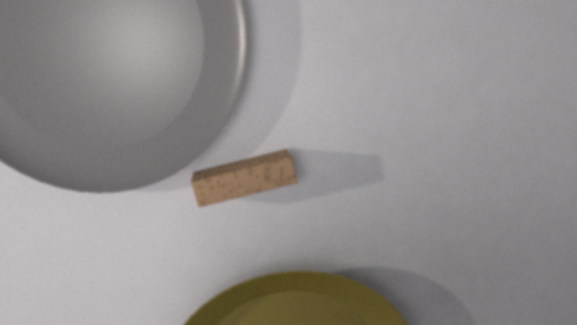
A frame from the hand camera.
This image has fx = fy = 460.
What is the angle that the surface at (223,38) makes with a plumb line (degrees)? 69 degrees
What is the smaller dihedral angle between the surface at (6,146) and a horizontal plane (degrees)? 25 degrees
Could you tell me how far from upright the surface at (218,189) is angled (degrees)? 90 degrees
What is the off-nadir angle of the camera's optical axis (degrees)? 16 degrees
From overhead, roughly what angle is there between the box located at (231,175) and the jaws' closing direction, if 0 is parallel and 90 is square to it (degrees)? 13 degrees
